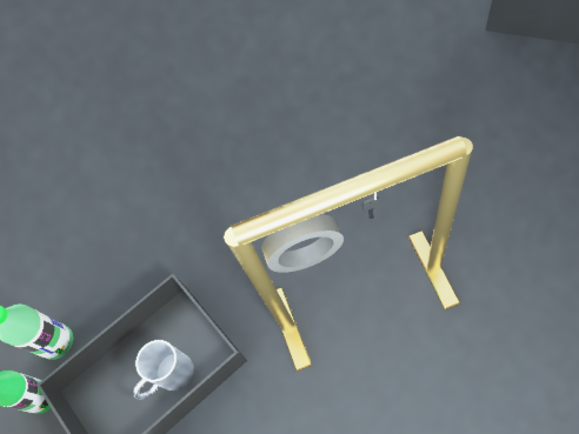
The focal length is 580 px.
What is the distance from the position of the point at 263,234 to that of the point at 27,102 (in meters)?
0.987

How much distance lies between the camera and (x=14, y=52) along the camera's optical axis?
149.4 cm

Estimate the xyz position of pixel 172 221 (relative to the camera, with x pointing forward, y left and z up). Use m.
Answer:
(1.221, 0.243, -0.010)

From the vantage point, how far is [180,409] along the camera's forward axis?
100.6 cm

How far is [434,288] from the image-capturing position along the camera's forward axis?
42.04 inches

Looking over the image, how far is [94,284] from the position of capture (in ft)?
3.890

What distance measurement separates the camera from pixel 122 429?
41.34 inches

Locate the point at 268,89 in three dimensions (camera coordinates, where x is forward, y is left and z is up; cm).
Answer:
(133.2, 4.6, 29.1)

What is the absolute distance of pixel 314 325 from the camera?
1.082 metres

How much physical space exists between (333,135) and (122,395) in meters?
0.669

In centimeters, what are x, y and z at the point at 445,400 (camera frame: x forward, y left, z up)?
(99.0, -27.2, -32.0)

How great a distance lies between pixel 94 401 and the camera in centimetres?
108.0

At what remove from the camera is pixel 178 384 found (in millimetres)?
1036

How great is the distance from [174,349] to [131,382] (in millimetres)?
154

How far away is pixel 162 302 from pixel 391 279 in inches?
17.42

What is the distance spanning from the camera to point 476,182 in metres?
1.157
